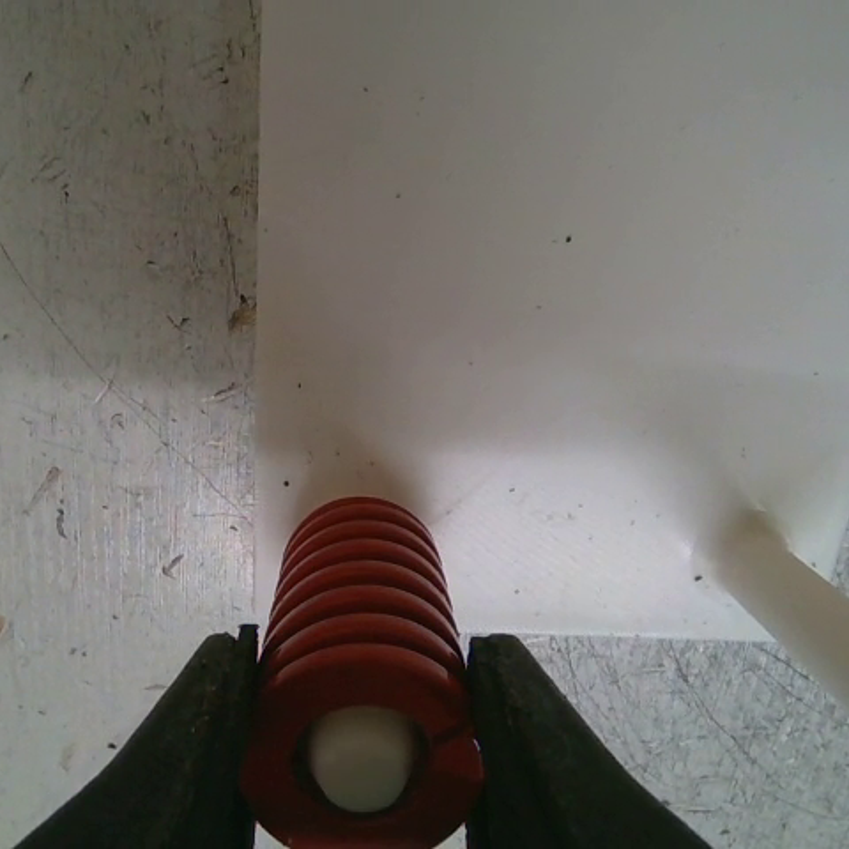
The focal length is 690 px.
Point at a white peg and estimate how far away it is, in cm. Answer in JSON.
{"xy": [363, 763], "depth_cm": 8.1}
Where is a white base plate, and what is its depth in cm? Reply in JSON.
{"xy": [549, 266], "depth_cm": 12.3}
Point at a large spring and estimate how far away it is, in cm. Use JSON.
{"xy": [358, 646], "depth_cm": 8.3}
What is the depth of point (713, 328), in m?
0.126
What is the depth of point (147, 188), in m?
0.128
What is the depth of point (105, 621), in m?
0.157
